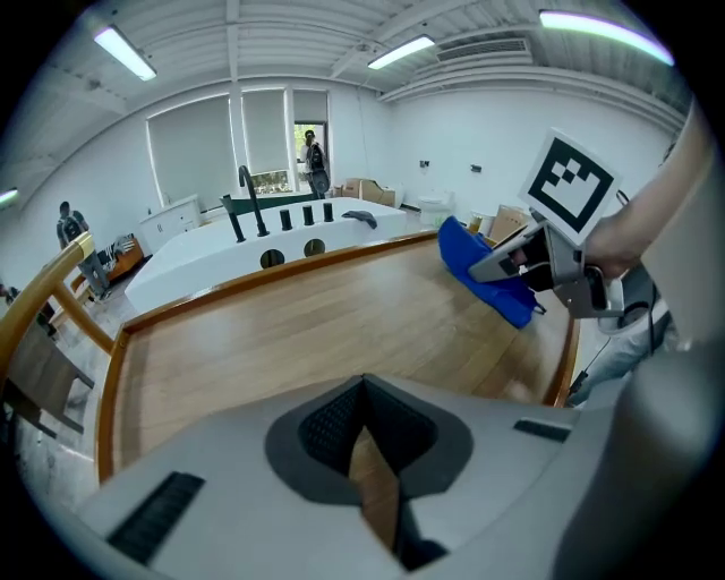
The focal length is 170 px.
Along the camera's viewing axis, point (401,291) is 20 cm out.
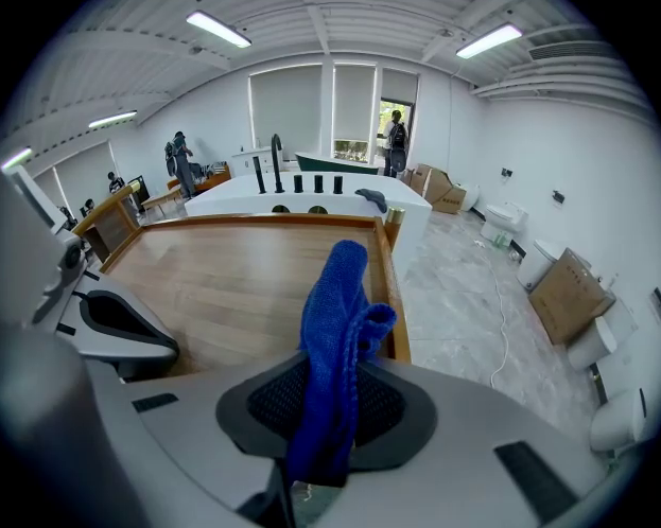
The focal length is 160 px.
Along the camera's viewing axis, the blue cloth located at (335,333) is 9 cm out.
